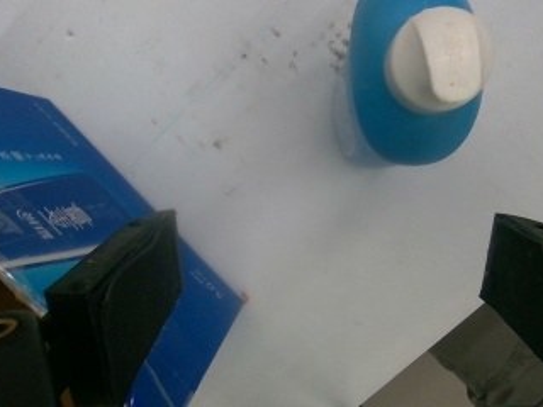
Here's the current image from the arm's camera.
**If you stretched a string from the point at (x=36, y=270) straight to the point at (x=489, y=105), how long would it be?**
approximately 12.9 inches

**Is the point at (x=36, y=270) more remote from the camera than the point at (x=168, y=326)?**
no

**What distance is the point at (x=357, y=368) from the camera at?**
approximately 12.9 inches

**is the point at (x=328, y=80) further away than 5 inches from cam**
yes

